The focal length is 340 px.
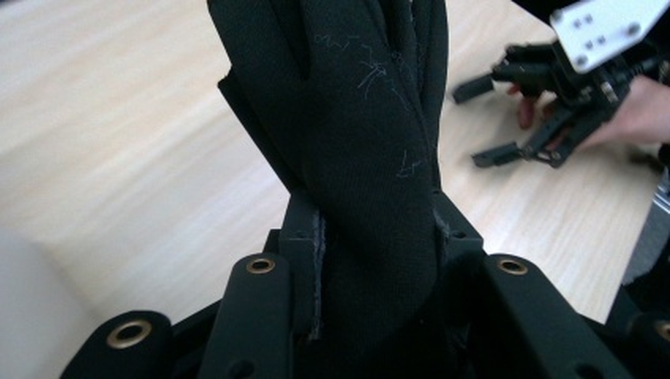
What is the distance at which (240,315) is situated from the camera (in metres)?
0.058

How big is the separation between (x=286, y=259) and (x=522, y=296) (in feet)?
0.154

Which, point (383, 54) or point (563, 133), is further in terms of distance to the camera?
point (563, 133)

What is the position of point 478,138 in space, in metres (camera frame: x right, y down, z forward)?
(0.149, -0.054, 0.358)

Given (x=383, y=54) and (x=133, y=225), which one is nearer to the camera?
(x=383, y=54)

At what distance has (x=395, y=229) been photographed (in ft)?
0.265

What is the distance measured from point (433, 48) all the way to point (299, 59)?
0.044m

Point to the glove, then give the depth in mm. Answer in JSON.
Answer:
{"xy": [372, 142], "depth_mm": 82}

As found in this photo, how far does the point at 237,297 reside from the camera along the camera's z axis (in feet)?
0.205

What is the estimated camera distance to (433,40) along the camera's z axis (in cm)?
10.5

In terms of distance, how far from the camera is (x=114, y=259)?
0.825ft

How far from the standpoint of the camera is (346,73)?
8.2cm

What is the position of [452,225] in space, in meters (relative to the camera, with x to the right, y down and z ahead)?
(0.029, 0.009, 0.085)

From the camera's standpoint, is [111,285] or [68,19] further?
[68,19]

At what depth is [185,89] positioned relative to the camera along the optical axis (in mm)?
321

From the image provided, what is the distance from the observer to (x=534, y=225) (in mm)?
325

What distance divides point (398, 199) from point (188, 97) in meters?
0.294
